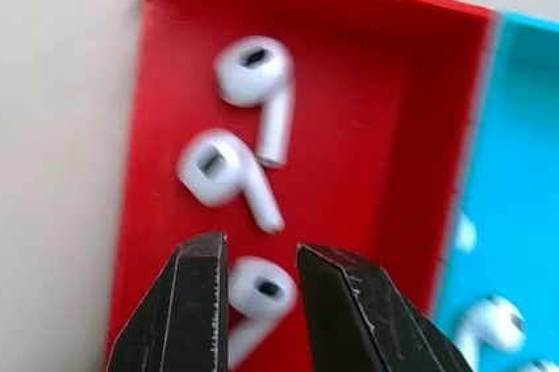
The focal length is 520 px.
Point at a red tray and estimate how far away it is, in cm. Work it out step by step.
Pixel: (386, 57)
Edge pixels: (130, 138), (453, 202)
Size in the image = sqrt((453 - 130)^2 + (202 - 138)^2) = 329 px
Actual size ≈ 7.9 cm
Depth = focal length * actual size / size in the image = 520 * 7.9 / 329 = 12.5 cm
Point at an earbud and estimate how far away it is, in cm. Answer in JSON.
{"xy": [254, 70], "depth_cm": 12.0}
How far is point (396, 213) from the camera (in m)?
0.138
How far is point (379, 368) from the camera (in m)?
0.066
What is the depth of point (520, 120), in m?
0.149
